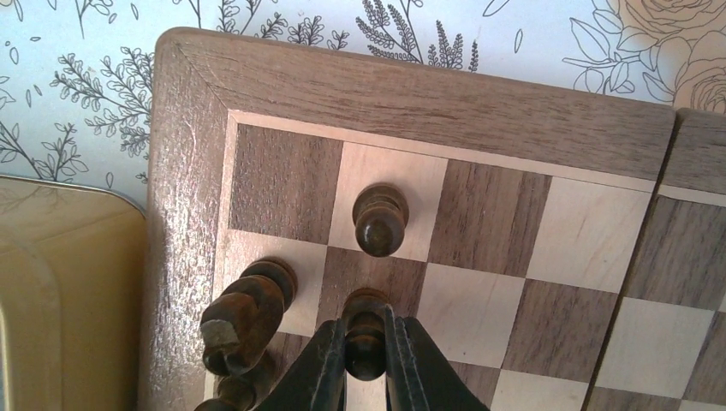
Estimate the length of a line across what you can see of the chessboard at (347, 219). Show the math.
Real span: about 14.4 cm
Edge pixels: (149, 219), (643, 221)
Span in pixels = sqrt((643 - 149)^2 + (221 - 219)^2) = 494 px
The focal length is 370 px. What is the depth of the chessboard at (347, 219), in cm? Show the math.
Distance from the camera = focal length * real span / span in pixels = 370 * 14.4 / 494 = 10.8 cm
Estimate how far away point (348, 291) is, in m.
0.111
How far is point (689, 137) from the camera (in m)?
0.099
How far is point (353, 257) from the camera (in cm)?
10.9
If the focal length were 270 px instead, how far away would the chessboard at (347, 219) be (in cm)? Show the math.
Distance from the camera = focal length * real span / span in pixels = 270 * 14.4 / 494 = 7.9 cm
